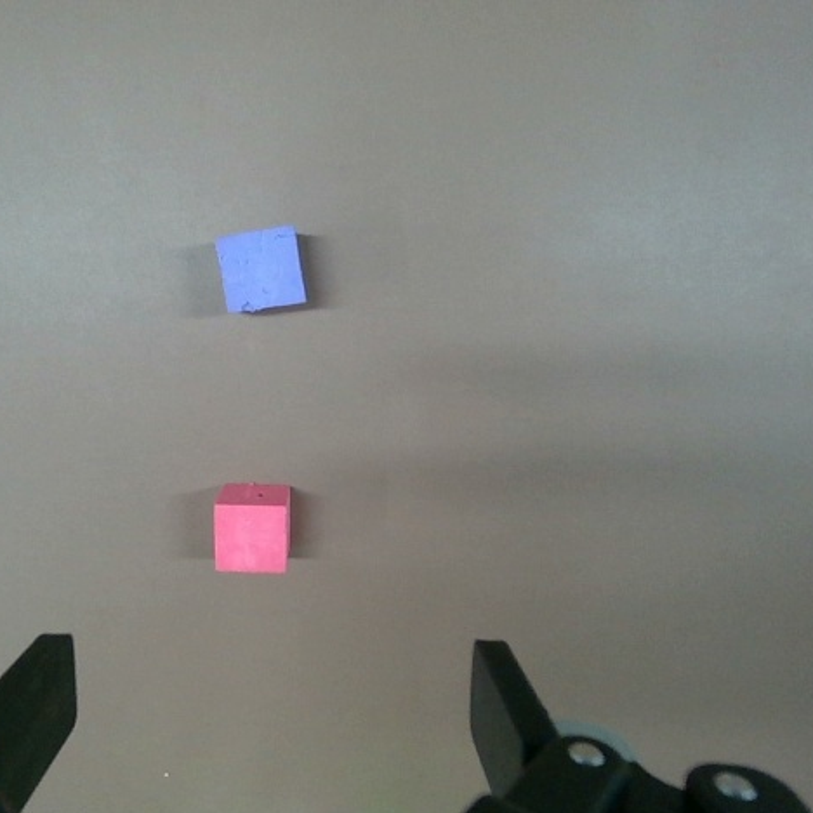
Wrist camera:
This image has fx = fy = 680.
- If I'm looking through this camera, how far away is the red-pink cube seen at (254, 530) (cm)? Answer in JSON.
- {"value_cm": 56.0}
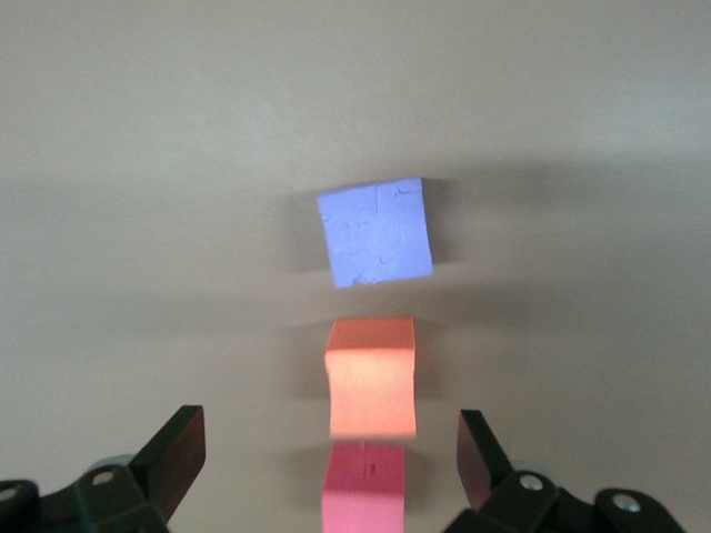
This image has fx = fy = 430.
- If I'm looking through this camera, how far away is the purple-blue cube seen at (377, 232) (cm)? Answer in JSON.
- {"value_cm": 26.0}
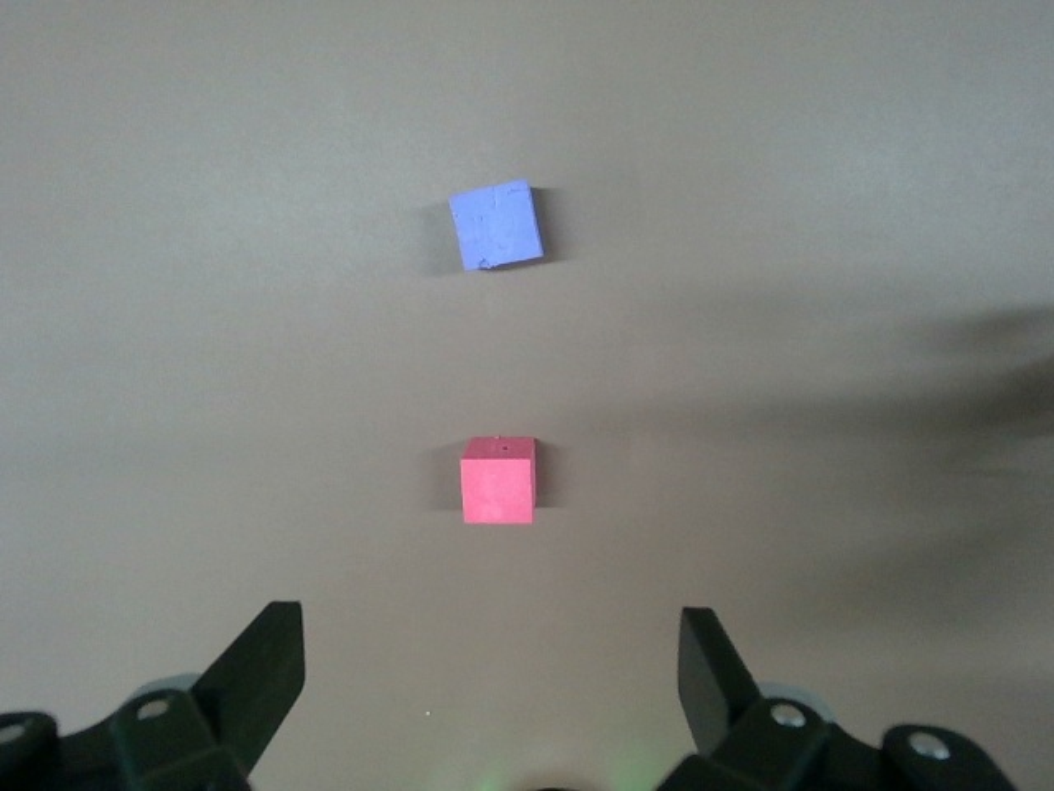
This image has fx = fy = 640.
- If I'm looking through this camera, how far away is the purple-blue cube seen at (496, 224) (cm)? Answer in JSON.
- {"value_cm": 49.3}
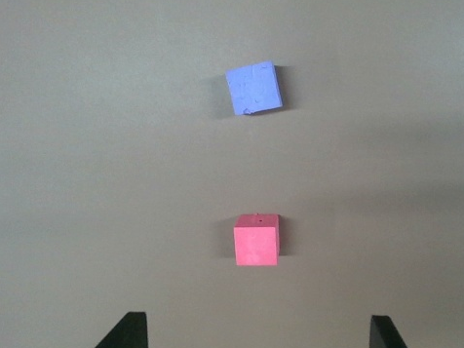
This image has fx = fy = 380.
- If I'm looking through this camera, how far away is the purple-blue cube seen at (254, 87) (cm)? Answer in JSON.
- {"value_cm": 49.0}
